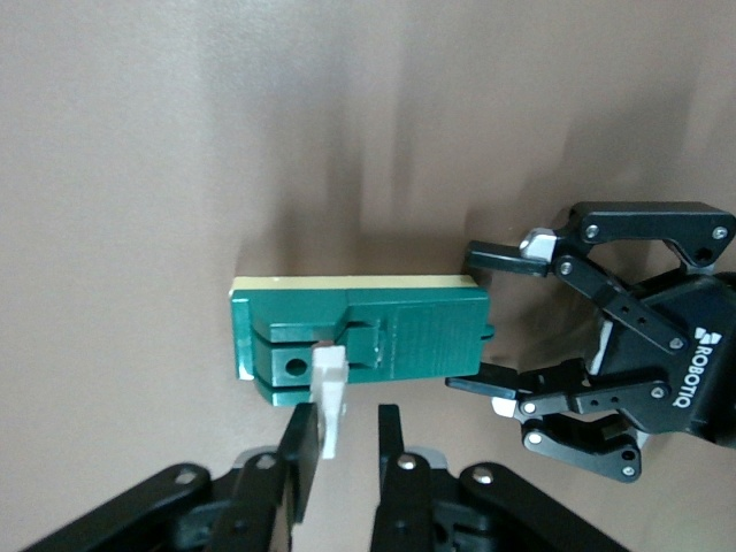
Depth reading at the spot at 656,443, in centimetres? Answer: 30.1 cm
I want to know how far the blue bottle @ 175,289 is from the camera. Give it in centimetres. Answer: not in frame
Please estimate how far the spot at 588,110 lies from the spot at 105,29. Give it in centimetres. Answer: 20.9 cm
